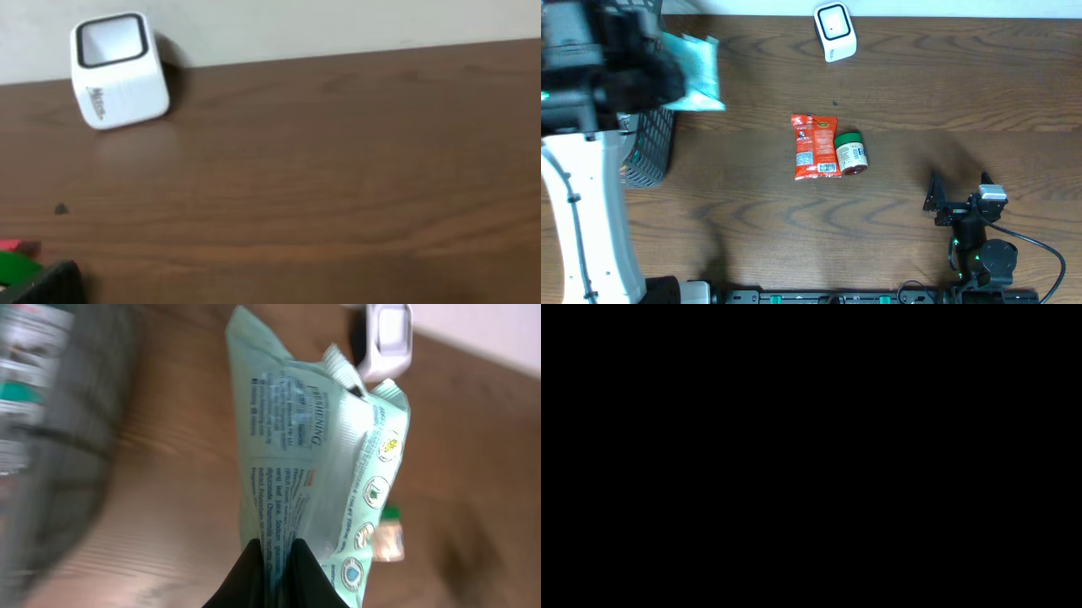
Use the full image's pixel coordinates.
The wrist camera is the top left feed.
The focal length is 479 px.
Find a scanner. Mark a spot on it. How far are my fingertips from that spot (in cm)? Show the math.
Where the fingertips would meet: at (317, 300), depth: about 9.5 cm
Scanner: at (119, 69), depth: about 47.2 cm
Forward = object depth - fingertip depth = 47.2 - 9.5 = 37.7 cm
Right of the fingertips: about -19.7 cm
Down from the fingertips: about -9.0 cm
Distance = sqrt(forward^2 + right^2 + down^2) = sqrt(37.7^2 + (-19.7)^2 + (-9.0)^2) = 43.5 cm
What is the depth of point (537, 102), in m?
0.457
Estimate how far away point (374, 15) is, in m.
0.578
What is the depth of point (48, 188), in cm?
41.4
